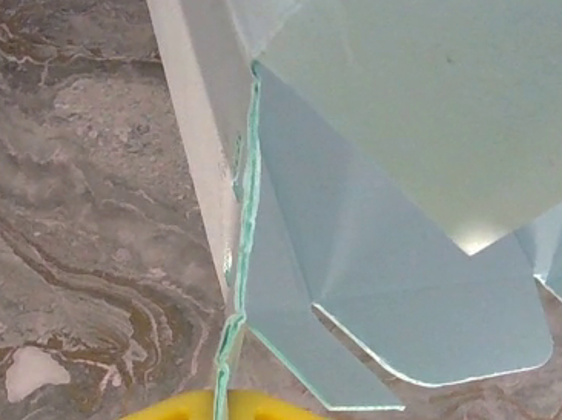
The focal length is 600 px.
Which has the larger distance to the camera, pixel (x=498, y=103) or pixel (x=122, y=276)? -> pixel (x=122, y=276)
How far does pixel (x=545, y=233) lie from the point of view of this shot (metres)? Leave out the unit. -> 0.266
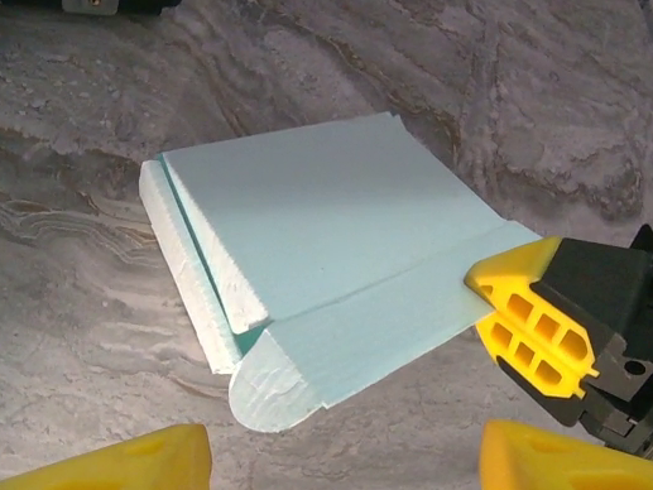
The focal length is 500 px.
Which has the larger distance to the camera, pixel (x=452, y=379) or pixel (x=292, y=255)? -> pixel (x=452, y=379)
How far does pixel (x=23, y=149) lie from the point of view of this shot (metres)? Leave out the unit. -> 0.241
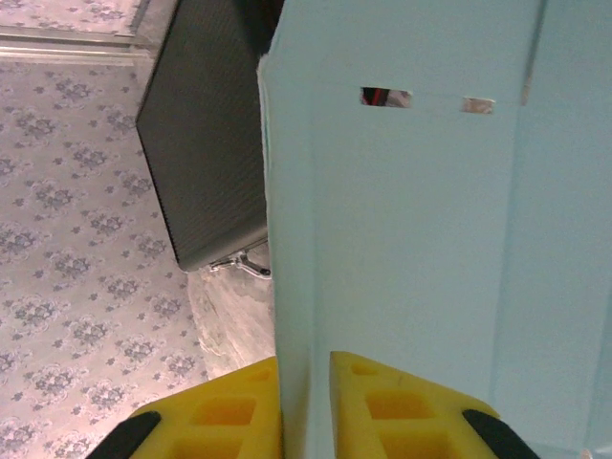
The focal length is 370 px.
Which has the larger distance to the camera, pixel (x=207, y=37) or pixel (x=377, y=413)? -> pixel (x=207, y=37)
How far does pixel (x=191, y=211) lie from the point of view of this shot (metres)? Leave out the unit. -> 0.372
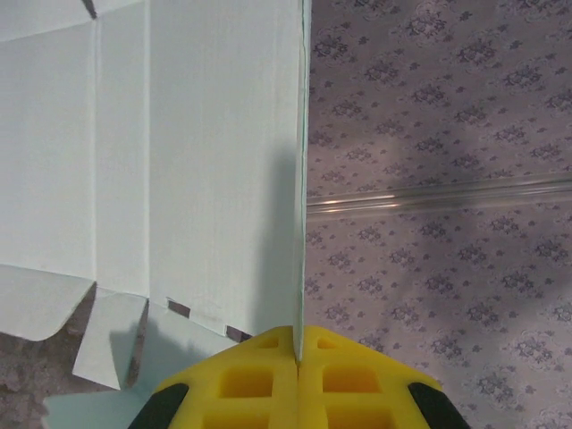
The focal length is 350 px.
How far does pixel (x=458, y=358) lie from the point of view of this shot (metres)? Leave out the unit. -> 0.580
